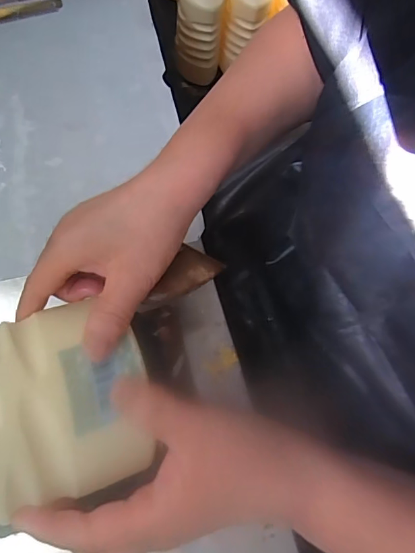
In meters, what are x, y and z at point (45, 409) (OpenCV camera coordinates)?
(-0.091, 0.069, 0.251)

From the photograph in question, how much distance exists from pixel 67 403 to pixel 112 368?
30mm

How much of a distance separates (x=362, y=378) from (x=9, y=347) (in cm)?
21.1

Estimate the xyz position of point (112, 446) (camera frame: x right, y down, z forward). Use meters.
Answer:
(-0.057, 0.092, 0.269)

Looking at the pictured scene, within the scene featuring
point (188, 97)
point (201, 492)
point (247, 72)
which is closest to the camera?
point (201, 492)

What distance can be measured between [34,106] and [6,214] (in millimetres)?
125

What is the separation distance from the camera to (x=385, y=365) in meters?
0.277

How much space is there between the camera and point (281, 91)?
1.026 ft

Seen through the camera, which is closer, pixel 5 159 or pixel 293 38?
pixel 293 38

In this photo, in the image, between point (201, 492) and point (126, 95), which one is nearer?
point (201, 492)

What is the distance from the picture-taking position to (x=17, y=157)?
413 mm

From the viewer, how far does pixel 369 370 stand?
0.286 meters

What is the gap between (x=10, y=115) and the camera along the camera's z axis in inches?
16.68

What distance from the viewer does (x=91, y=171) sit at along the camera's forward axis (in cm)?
42.3

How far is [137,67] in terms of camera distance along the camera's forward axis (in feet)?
1.511

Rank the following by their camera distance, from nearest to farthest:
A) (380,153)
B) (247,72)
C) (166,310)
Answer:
(380,153) < (247,72) < (166,310)

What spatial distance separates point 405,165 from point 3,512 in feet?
0.924

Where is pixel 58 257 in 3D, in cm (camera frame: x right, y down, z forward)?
(-9.3, -1.4, 26.3)

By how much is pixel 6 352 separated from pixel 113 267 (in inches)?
3.05

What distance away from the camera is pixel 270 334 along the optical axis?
1.339 feet

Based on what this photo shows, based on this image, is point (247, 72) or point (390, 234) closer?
point (390, 234)

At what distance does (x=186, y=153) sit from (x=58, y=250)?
3.96 inches

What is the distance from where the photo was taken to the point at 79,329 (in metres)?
0.271
